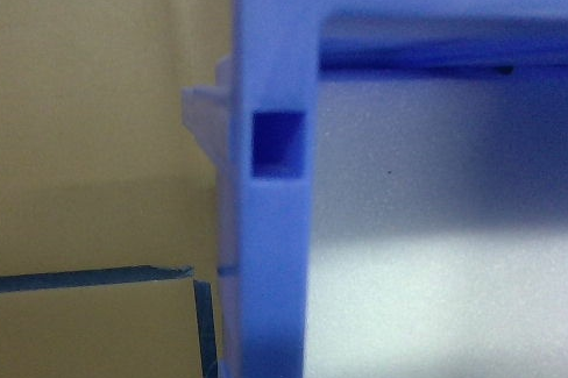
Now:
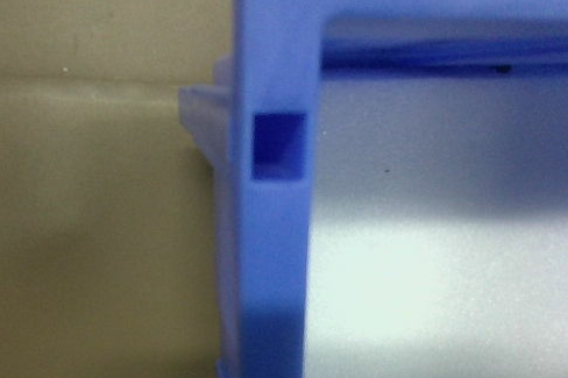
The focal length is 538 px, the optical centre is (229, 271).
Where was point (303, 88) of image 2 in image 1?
moved
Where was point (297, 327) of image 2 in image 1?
moved
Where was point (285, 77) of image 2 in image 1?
moved
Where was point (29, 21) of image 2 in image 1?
out of view
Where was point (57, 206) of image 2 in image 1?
out of view
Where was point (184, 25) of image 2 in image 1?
out of view
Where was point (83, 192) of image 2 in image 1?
out of view
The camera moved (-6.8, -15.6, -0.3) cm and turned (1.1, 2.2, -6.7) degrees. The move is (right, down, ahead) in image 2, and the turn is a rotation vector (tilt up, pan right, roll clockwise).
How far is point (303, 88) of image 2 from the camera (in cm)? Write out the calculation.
In image 1: it moved, so can't triangulate
Estimated depth ≈ 8.6 cm
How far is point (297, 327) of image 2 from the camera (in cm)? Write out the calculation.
In image 1: it moved, so can't triangulate
Estimated depth ≈ 10.0 cm
